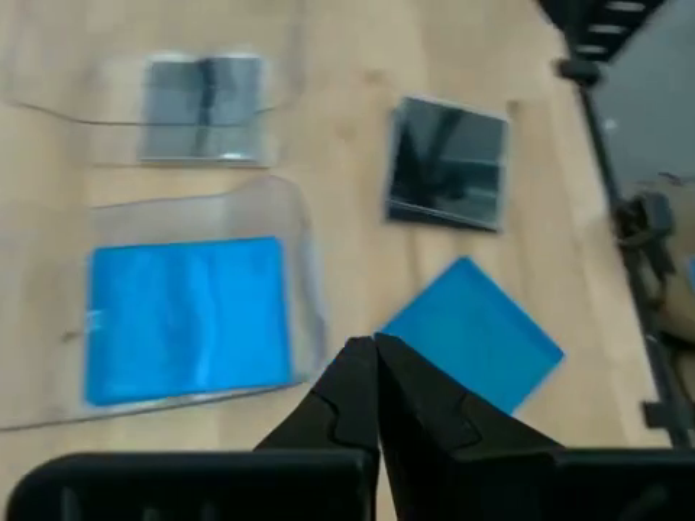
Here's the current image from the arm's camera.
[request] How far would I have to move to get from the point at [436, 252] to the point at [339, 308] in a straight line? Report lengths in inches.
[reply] Around 4.7 inches
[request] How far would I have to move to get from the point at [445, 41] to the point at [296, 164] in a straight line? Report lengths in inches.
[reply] Around 10.4 inches
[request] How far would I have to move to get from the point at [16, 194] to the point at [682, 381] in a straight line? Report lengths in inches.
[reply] Around 28.5 inches
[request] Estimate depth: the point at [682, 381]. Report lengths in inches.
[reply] Around 20.3 inches
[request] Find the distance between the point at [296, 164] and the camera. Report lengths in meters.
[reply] Around 0.507 meters
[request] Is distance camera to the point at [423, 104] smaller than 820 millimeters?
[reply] Yes
